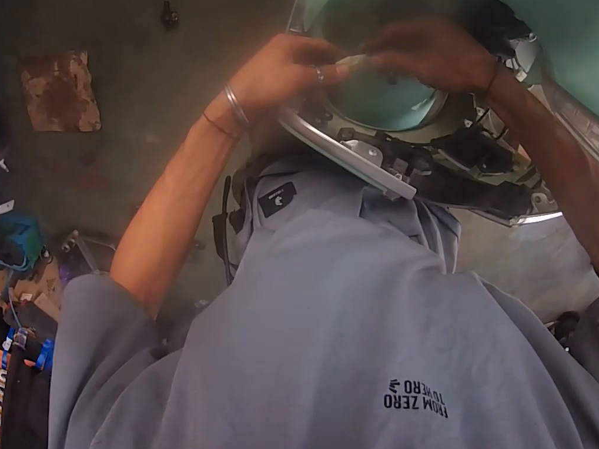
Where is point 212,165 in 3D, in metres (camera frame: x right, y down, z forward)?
(-0.087, -0.057, 0.349)

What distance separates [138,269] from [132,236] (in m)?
0.03

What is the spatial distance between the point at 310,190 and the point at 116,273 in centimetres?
24.0

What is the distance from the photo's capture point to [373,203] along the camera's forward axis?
0.43 meters

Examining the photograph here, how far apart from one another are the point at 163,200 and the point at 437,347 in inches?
10.93

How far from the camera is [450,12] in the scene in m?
0.29

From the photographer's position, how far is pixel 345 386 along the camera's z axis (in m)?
0.20

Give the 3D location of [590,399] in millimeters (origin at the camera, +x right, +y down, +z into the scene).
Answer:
(199, 134, 173)

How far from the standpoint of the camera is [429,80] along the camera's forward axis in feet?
1.02

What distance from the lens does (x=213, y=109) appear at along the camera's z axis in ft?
1.06

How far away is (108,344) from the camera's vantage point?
24.5 centimetres

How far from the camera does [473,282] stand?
12.39 inches

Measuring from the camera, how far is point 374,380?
0.20 meters

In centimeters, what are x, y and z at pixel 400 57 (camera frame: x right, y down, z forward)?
(9.7, -16.4, 32.0)

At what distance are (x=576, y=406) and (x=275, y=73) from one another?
1.251 feet

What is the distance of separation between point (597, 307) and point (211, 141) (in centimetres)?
39.0

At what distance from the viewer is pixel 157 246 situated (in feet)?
1.14
